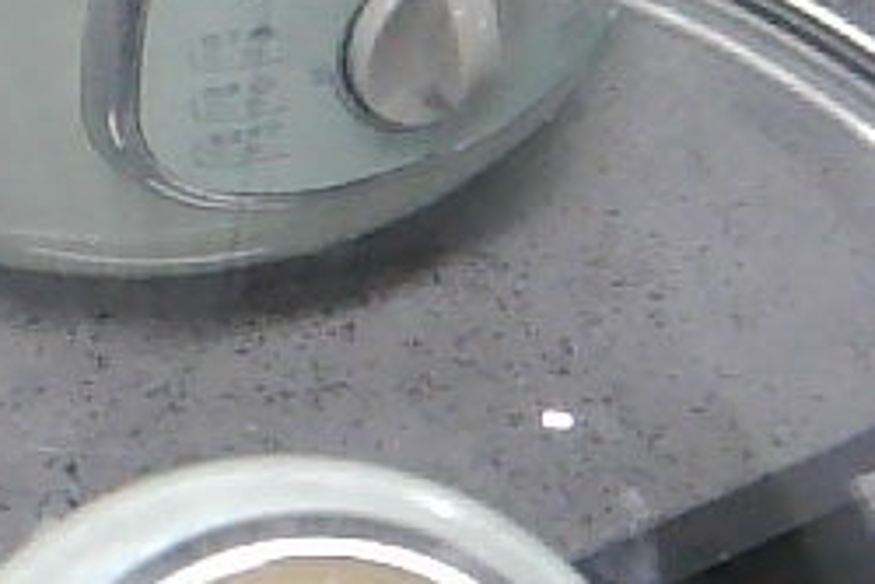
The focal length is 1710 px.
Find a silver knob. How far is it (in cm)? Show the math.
Location: (428, 29)
Edge pixels: (348, 43), (498, 43)
Apparent size = 498 - 348 = 150 px
Actual size ~ 2.9 cm
Depth = focal length * actual size / apparent size = 1710 * 2.9 / 150 = 33.1 cm
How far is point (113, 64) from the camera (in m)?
0.308
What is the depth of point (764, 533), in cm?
37.0
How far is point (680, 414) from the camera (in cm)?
37.8
